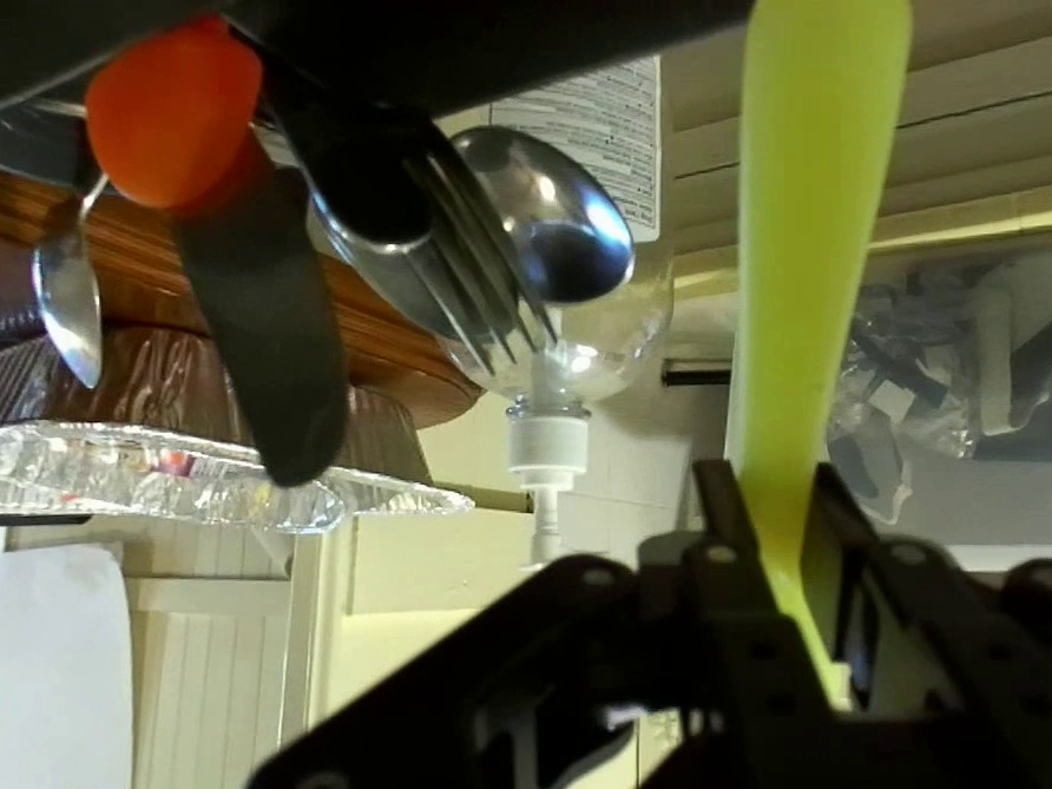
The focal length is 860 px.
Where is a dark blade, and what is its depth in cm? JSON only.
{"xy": [276, 331], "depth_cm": 14.1}
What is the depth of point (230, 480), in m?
0.61
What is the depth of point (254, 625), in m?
2.03
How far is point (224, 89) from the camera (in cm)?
17.6
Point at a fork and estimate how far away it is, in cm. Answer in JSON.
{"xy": [484, 237], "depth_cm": 20.1}
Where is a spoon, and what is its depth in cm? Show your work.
Position in the image: (565, 218)
Endpoints: (511, 129), (601, 296)
Apparent size = √((601 - 511)² + (296 - 129)²) = 190 px
Physical size ≈ 4.6 cm
Depth = focal length · physical size / apparent size = 860 · 4.6 / 190 = 20.8 cm
